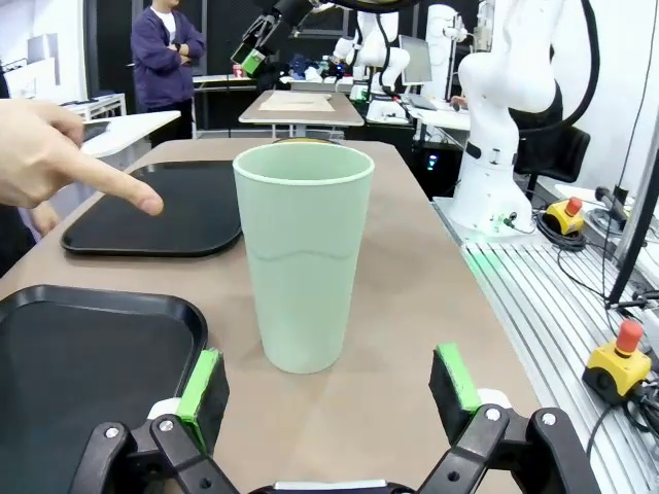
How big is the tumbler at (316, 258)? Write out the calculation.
Actual size ≈ 17.0 cm
Edges: (299, 140), (332, 363)
Size in the image = √((332 − 299)² + (363 − 140)²) = 225 px
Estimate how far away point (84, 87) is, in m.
3.94
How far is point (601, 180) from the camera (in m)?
2.40
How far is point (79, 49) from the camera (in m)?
3.60
